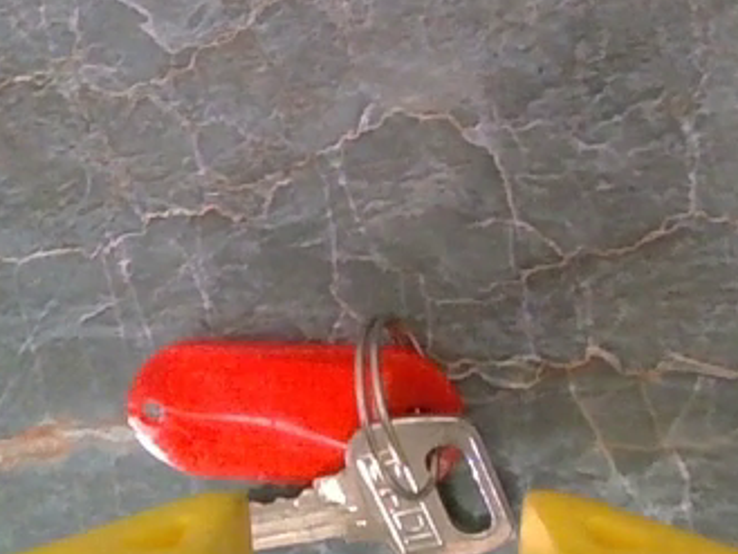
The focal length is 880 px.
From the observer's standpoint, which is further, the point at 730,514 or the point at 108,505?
the point at 108,505

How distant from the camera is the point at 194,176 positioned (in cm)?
12.7

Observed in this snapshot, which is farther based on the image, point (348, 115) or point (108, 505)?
point (108, 505)

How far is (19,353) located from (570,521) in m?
0.094

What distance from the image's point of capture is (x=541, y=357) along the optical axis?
12.0 cm

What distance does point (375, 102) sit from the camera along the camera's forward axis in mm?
119

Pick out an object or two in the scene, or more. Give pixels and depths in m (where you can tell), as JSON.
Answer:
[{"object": "silver key", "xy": [409, 503], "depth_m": 0.126}, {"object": "red-capped key", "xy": [290, 409], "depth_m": 0.124}, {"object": "keyring", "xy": [369, 368]}]

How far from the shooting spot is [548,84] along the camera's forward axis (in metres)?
0.113

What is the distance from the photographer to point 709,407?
4.56 inches

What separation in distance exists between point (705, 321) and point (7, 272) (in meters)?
0.103

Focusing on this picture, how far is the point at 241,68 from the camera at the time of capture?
122 millimetres

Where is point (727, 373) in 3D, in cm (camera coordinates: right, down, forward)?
(4.7, 1.2, 11.4)

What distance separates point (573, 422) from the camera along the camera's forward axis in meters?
0.121

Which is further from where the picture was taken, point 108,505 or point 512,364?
point 108,505

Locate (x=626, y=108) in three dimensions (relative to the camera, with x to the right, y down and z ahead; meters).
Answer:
(0.033, -0.022, 0.111)

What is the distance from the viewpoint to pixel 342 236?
124mm

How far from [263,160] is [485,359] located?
4.2 centimetres

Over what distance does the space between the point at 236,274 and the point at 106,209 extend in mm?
23
